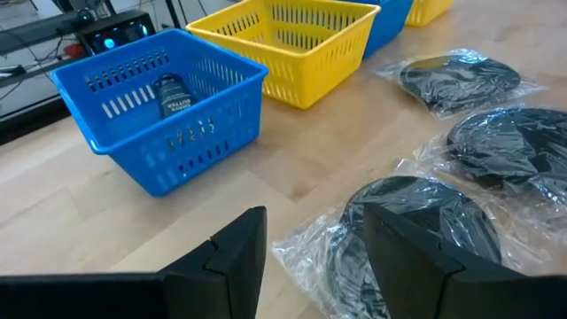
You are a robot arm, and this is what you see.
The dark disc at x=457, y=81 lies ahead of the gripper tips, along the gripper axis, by 6.2 inches.
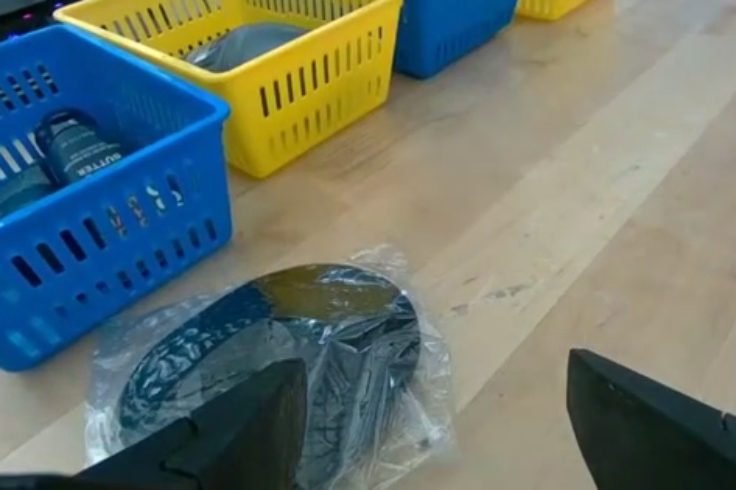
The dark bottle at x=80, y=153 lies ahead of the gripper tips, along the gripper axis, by 5.1 inches.
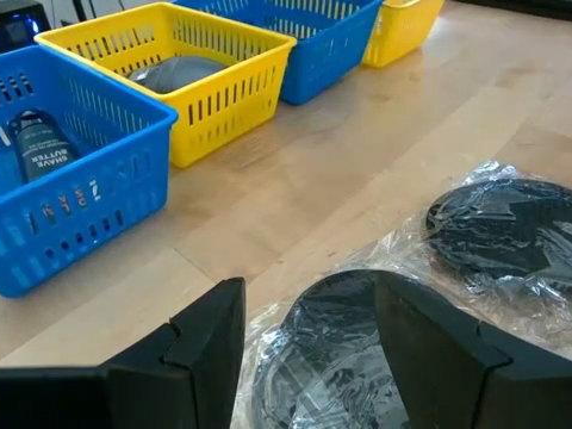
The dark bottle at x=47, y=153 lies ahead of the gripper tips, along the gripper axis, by 5.0 inches.
